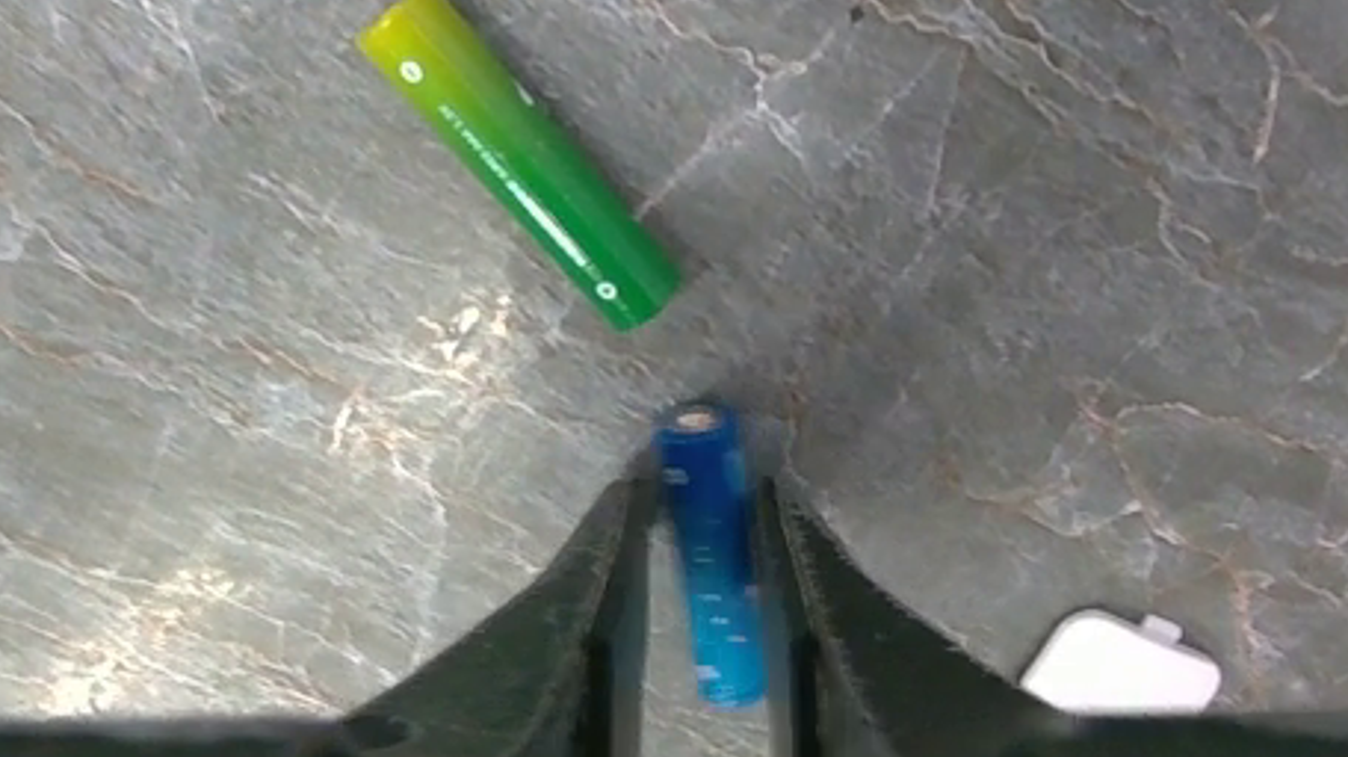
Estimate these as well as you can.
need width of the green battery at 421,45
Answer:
Just about 10 mm.
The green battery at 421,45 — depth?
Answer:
Approximately 117 mm.
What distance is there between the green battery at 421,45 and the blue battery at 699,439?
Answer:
roughly 55 mm
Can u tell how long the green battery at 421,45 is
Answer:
Roughly 42 mm at its longest.
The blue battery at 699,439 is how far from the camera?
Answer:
141 mm.
